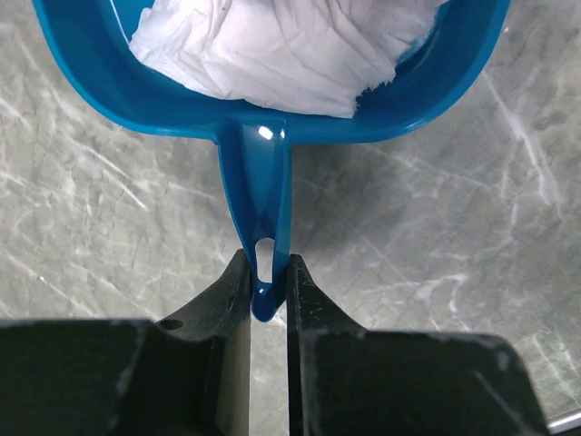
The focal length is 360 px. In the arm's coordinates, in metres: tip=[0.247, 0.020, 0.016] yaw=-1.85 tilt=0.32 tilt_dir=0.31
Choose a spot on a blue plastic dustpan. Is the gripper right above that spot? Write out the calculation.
Blue plastic dustpan: pixel (87, 31)
Where the gripper would land: (275, 262)
Error right in the picture ≈ -0.053 m
Error up in the picture ≈ 0.087 m
Picture right, in the arm's axes = (cos(yaw), sin(yaw)) = (cos(-1.85), sin(-1.85)) = (-0.276, -0.961)
Picture up, in the arm's axes = (-sin(yaw), cos(yaw)) = (0.961, -0.276)
Move = error right × picture right + error up × picture up = -0.053 × (-0.276, -0.961) + 0.087 × (0.961, -0.276) = (0.098, 0.027) m
New position = tip + move = (0.247, 0.020) + (0.098, 0.027) = (0.345, 0.047) m
Length of the move = √(0.098² + 0.027²) = 0.102 m
Lined up (within 0.02 m)? 0.102 ≥ 0.02, so no
